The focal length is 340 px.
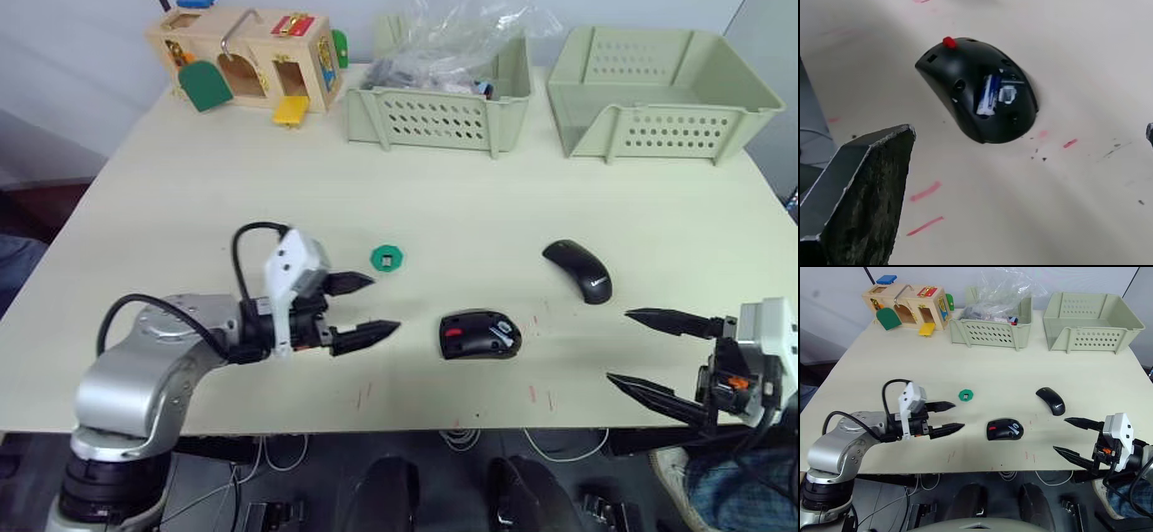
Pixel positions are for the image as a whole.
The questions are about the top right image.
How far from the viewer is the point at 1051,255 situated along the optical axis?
7.19 inches

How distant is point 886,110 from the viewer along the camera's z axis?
0.854 feet

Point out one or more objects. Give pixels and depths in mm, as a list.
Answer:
- blue-and-silver battery (988, 92): 233 mm

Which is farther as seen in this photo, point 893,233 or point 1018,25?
point 1018,25

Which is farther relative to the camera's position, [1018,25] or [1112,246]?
[1018,25]

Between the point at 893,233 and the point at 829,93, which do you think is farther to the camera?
the point at 829,93

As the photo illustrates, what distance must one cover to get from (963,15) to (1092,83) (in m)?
0.148

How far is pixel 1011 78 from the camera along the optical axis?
9.39 inches

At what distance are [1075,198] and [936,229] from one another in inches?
3.28

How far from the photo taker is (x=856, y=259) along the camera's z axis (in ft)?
0.216

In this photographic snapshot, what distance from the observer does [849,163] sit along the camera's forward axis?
0.069 metres

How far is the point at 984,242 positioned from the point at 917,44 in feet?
0.634

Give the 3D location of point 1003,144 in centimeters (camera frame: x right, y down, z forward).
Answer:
(1.9, 0.8, 23.2)

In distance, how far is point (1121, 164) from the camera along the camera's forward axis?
213 mm

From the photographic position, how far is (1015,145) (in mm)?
230

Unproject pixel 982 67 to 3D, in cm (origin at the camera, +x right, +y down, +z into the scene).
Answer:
(0.4, -4.7, 24.1)

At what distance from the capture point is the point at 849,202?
0.064 meters

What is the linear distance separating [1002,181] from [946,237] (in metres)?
0.048
